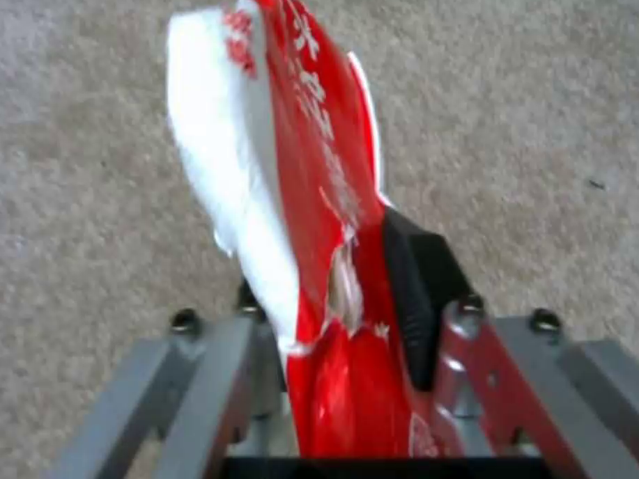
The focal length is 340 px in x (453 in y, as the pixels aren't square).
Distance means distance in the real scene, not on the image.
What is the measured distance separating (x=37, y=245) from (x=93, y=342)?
0.04 meters

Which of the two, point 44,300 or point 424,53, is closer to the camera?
point 44,300

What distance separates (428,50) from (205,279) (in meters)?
0.16

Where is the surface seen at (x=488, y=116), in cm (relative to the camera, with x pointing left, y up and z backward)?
(-9.1, 5.0, -18.3)

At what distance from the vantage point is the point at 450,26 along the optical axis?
21.4 centimetres

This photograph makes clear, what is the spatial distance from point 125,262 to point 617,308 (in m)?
0.20

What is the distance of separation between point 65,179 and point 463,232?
0.582 ft

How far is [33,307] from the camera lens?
0.405 feet

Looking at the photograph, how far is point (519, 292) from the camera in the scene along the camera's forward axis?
0.14 metres

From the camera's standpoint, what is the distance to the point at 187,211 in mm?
145

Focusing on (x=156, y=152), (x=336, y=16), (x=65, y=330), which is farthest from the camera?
(x=336, y=16)

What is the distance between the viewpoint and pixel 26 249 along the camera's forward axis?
133 mm

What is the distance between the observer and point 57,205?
142 millimetres

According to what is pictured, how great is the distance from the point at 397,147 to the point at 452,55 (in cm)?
7.1

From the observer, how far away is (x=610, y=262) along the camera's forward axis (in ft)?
0.49

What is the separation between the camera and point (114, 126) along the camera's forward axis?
0.16 meters

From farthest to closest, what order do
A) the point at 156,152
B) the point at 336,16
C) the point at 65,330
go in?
the point at 336,16 → the point at 156,152 → the point at 65,330

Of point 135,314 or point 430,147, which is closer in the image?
point 135,314

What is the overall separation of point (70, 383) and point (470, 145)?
18.8 cm

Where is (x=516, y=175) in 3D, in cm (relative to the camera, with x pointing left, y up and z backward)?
(-9.7, 2.4, -16.7)

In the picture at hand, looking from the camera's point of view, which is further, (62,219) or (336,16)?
(336,16)

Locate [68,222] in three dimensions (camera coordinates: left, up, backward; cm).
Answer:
(10.4, 0.5, -13.9)

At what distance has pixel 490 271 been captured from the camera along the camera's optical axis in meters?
0.14
